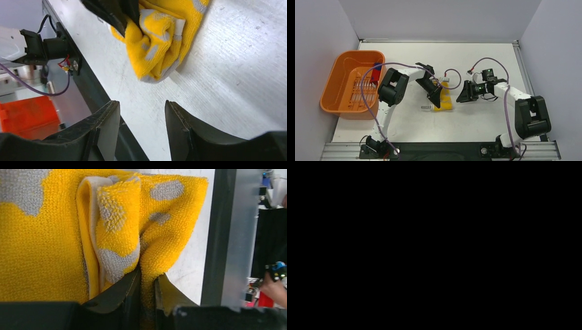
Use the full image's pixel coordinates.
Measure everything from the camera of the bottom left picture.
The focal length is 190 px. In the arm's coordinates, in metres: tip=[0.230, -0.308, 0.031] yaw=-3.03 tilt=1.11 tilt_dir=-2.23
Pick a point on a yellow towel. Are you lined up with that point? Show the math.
Yellow towel: pixel (43, 249)
Where the gripper would land if lowered vertically: (130, 264)
Error right in the image ≈ -0.072 m
Error up in the image ≈ 0.025 m
Image right, in the arm's axes = (cos(yaw), sin(yaw)) = (cos(-3.03), sin(-3.03)) = (-0.994, -0.111)
Image up, in the arm's axes = (-sin(yaw), cos(yaw)) = (0.111, -0.994)
Move = error right * image right + error up * image up = -0.072 * (-0.994, -0.111) + 0.025 * (0.111, -0.994) = (0.074, -0.017) m
Target = tip + move = (0.230, -0.308) + (0.074, -0.017) = (0.304, -0.325) m
Length of the move = sqrt(0.074^2 + (-0.017)^2) = 0.076 m
Lined up (within 0.02 m)? 0.076 >= 0.02, so no
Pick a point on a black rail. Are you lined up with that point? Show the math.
Black rail: pixel (218, 225)
Where the gripper would land if lowered vertically: (130, 264)
Error right in the image ≈ 0.241 m
Error up in the image ≈ 0.018 m
Image right, in the arm's axes = (cos(yaw), sin(yaw)) = (cos(-3.03), sin(-3.03)) = (-0.994, -0.111)
Image up, in the arm's axes = (-sin(yaw), cos(yaw)) = (0.111, -0.994)
Move = error right * image right + error up * image up = 0.241 * (-0.994, -0.111) + 0.018 * (0.111, -0.994) = (-0.238, -0.045) m
Target = tip + move = (0.230, -0.308) + (-0.238, -0.045) = (-0.008, -0.353) m
Length of the move = sqrt((-0.238)^2 + (-0.045)^2) = 0.242 m
Lined up (within 0.02 m)? 0.242 >= 0.02, so no
